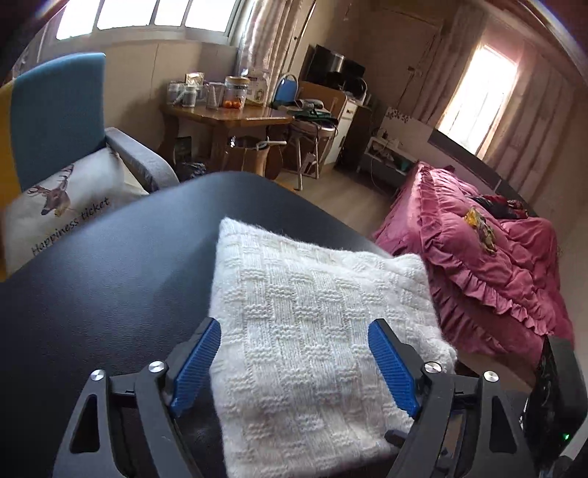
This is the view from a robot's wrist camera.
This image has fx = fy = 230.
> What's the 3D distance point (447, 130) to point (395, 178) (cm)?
84.9 centimetres
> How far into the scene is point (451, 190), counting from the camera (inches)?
41.1 inches
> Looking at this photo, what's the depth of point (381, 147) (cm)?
203.3 centimetres
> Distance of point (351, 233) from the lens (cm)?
42.2 centimetres
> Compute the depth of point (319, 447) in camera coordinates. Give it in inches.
4.6 inches
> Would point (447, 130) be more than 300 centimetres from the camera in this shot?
no
